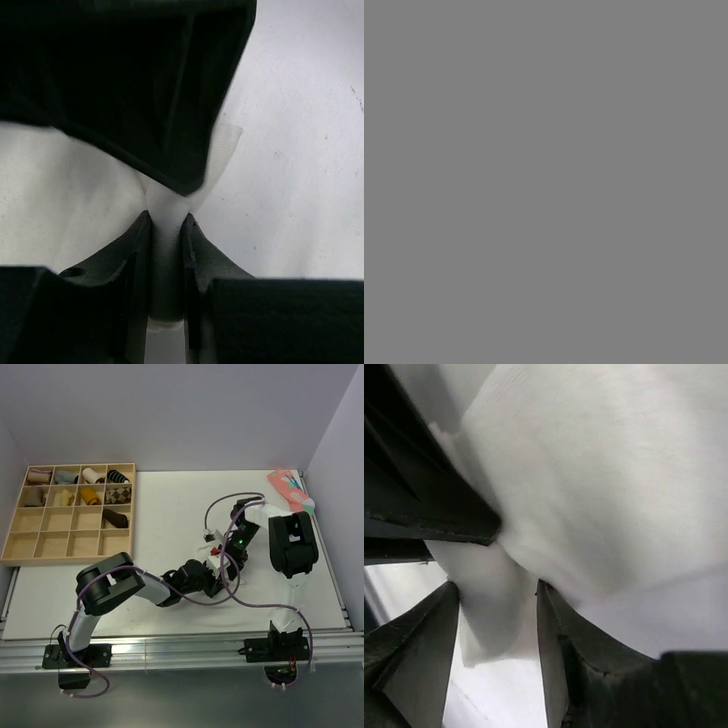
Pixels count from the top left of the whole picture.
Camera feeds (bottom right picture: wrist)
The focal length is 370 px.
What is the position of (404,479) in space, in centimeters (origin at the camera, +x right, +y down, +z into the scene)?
(-4.7, -2.2, 11.7)

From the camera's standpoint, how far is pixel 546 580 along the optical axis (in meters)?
0.159

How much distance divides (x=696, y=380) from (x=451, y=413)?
0.300 ft

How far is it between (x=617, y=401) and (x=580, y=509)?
3.9 cm

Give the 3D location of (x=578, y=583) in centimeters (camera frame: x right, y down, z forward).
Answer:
(1.3, 1.5, 15.0)

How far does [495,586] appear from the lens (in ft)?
0.514

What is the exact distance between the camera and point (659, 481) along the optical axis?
0.110 metres

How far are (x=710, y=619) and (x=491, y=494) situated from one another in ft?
0.302

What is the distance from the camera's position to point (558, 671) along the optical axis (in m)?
0.081

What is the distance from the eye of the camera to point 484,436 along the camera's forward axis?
13.9 cm

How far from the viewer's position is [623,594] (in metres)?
0.139

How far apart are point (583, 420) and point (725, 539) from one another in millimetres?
54

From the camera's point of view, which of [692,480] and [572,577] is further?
[572,577]

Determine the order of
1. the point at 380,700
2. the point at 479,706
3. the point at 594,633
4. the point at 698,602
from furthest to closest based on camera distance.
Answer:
1. the point at 479,706
2. the point at 698,602
3. the point at 594,633
4. the point at 380,700

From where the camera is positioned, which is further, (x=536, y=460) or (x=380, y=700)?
(x=536, y=460)

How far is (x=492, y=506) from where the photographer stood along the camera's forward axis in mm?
154

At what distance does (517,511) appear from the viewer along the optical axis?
0.484ft
